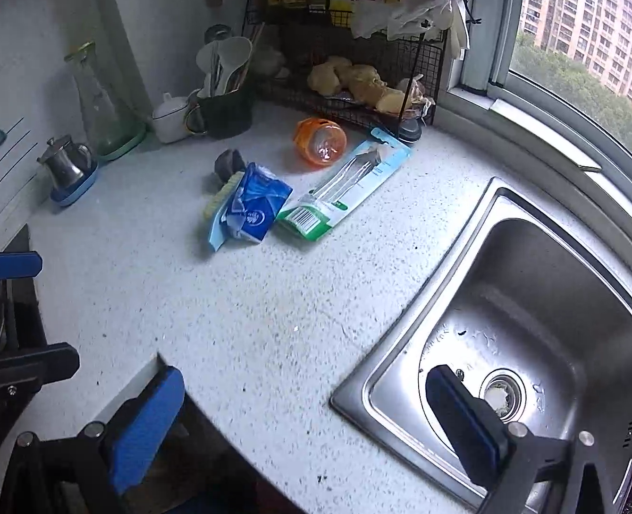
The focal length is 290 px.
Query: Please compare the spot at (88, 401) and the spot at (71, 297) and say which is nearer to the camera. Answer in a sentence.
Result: Of the two, the spot at (88, 401) and the spot at (71, 297), the one nearest the camera is the spot at (88, 401).
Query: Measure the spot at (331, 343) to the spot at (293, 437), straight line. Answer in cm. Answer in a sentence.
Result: The straight-line distance between the spot at (331, 343) and the spot at (293, 437) is 8.9 cm.
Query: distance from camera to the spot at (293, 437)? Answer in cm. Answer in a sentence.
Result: The spot at (293, 437) sits 19.9 cm from the camera.
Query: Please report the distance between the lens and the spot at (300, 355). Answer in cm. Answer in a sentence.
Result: The picture puts the spot at (300, 355) at a depth of 24.1 cm.
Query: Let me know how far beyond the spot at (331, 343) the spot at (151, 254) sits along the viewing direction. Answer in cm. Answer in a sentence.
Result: Relative to the spot at (331, 343), the spot at (151, 254) is further back by 6.8 cm.
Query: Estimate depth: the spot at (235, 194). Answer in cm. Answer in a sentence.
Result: The distance from the camera to the spot at (235, 194) is 29.6 cm.
